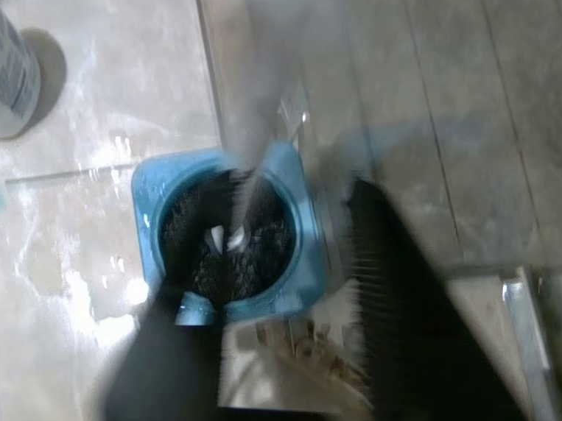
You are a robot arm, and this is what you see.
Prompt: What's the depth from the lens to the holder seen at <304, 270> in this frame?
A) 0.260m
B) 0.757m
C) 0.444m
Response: A

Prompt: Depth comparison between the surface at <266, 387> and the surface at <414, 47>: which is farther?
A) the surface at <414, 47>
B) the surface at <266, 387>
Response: A

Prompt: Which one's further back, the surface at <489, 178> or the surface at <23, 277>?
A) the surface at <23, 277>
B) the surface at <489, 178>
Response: B

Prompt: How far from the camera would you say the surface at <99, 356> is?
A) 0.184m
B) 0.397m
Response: B

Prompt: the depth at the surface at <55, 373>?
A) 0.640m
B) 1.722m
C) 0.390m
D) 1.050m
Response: C

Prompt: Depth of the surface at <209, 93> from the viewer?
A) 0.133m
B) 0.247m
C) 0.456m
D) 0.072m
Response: C

